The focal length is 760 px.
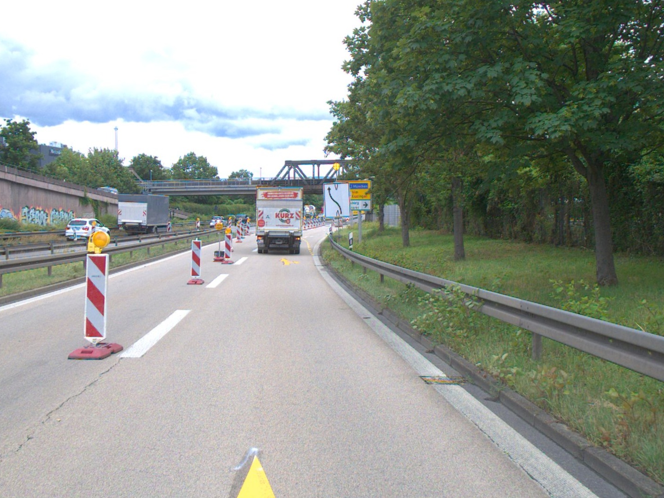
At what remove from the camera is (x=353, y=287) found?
21.7 meters

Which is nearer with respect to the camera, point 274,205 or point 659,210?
point 659,210

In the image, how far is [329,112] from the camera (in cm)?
5635

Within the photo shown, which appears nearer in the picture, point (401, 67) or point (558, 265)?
point (401, 67)

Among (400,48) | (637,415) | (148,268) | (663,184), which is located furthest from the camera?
(148,268)

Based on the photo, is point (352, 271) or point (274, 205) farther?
point (274, 205)

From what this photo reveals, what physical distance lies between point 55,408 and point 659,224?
19491mm

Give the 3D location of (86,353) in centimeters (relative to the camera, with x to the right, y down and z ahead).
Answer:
(-308, 125, 939)

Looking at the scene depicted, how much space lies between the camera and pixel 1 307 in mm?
15348

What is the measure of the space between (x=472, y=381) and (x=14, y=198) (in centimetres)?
7248

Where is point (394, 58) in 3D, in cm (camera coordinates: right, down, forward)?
(119, -345, 1441)

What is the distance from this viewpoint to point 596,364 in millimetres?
8166

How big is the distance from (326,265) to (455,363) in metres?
24.2

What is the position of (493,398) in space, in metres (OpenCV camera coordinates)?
(1.56, 1.38, 7.48)

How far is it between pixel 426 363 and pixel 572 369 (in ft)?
7.25

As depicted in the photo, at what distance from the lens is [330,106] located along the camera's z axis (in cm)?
5548

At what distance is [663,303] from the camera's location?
39.1ft

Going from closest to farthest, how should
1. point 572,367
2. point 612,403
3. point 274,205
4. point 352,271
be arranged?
point 612,403 < point 572,367 < point 352,271 < point 274,205

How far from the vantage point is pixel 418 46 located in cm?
1210

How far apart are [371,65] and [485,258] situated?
14170 mm

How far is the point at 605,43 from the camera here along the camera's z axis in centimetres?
1359

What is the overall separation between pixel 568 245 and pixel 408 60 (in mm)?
18227

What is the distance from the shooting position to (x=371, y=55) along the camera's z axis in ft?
49.9
